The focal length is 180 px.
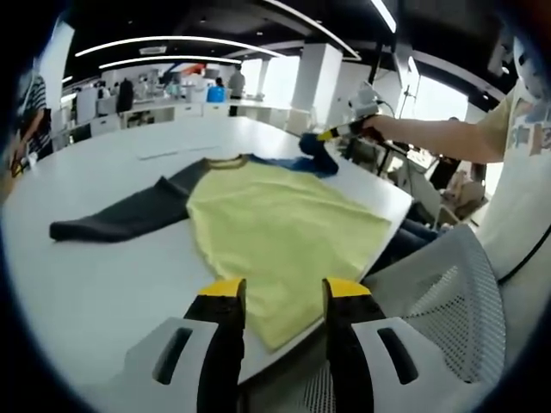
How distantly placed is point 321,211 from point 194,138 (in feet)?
1.837

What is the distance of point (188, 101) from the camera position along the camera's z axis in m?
1.989

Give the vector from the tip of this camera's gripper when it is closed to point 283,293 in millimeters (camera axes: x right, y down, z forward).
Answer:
(3, 58, 76)

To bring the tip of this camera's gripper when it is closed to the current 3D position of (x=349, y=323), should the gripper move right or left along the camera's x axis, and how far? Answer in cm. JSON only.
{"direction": "right", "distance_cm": 3.2}

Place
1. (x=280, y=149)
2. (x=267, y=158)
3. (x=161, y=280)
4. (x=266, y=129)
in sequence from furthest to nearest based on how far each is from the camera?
1. (x=266, y=129)
2. (x=280, y=149)
3. (x=267, y=158)
4. (x=161, y=280)

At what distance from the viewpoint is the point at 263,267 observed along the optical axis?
229 mm

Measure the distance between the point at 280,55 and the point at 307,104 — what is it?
101.11 inches

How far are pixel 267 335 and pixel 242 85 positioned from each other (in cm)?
424.9

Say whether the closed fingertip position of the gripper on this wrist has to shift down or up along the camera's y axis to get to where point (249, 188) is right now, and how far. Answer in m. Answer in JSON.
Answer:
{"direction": "up", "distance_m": 0.081}

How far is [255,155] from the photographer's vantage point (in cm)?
52.6

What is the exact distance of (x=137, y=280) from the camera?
0.519 ft

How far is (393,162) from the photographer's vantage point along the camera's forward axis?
215.8cm

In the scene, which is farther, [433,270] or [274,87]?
[274,87]

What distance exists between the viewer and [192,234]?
0.810 ft

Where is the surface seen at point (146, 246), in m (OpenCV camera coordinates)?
(-0.195, 0.062, 0.203)

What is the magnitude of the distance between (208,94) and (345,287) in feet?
9.308

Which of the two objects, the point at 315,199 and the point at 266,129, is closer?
the point at 315,199

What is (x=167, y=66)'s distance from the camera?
3.708 metres

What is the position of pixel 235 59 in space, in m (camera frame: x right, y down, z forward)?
(-1.734, -5.244, 5.008)

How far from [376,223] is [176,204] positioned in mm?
405

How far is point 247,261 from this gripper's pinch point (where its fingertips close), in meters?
0.117

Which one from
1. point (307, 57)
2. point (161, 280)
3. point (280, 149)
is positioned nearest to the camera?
point (161, 280)

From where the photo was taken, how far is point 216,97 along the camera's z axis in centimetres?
219.9

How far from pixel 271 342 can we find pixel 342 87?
513.9 cm

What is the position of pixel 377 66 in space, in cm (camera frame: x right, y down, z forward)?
(48.9, -70.5, 65.2)

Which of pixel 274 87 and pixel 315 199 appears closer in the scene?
pixel 315 199

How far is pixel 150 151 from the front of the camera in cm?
46.5
